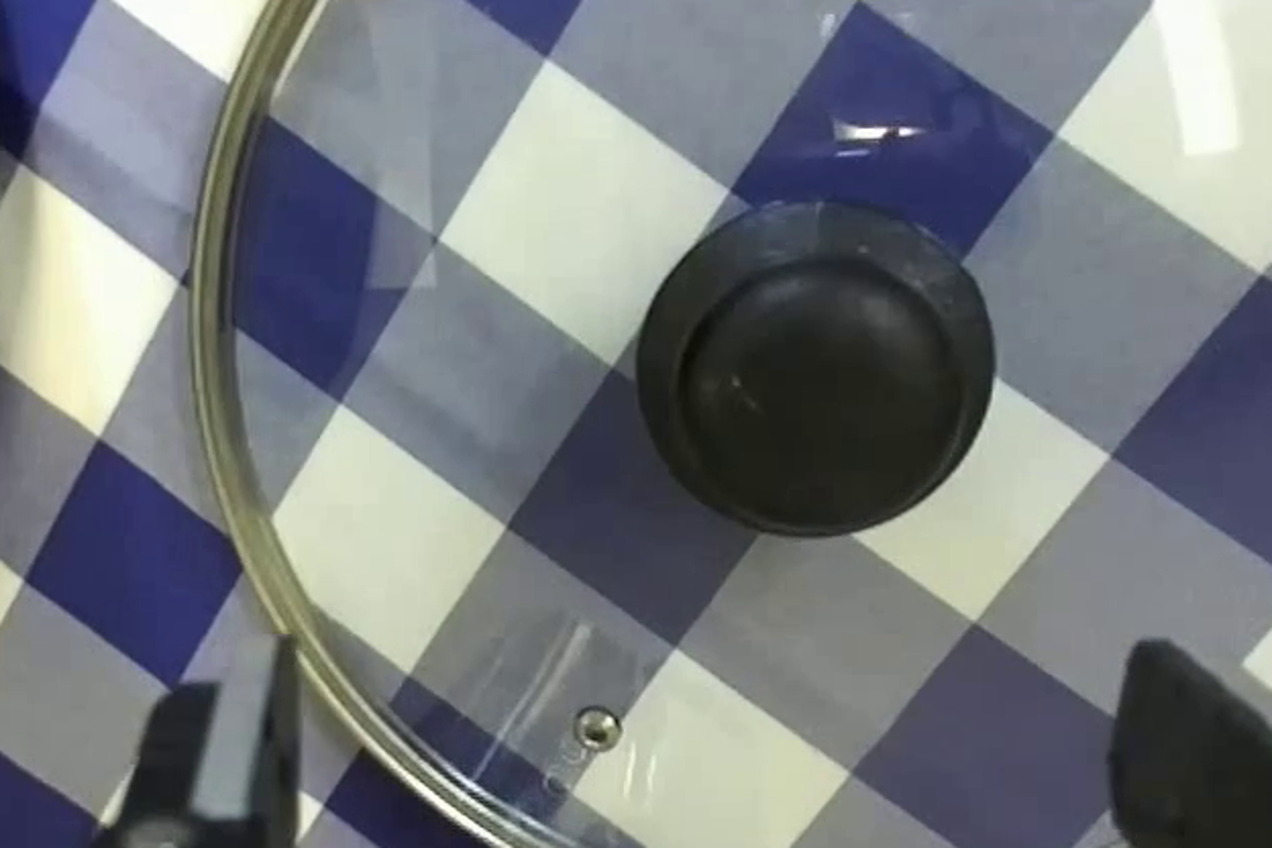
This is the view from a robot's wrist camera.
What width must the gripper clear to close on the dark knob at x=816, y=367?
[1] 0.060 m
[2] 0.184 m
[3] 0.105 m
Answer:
[1] 0.060 m
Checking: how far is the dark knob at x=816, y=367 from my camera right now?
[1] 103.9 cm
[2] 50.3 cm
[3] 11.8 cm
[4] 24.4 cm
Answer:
[4] 24.4 cm
